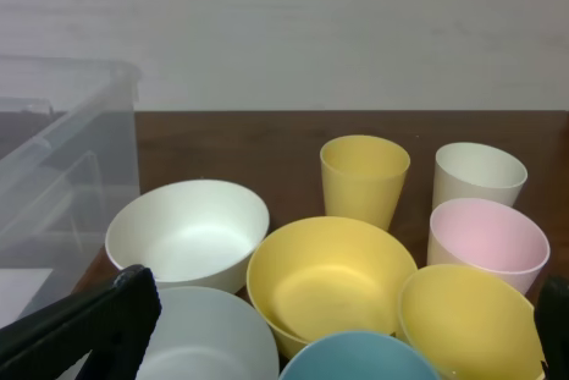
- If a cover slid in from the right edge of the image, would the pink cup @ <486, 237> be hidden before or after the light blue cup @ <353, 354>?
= before
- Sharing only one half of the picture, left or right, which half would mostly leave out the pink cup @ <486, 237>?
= left
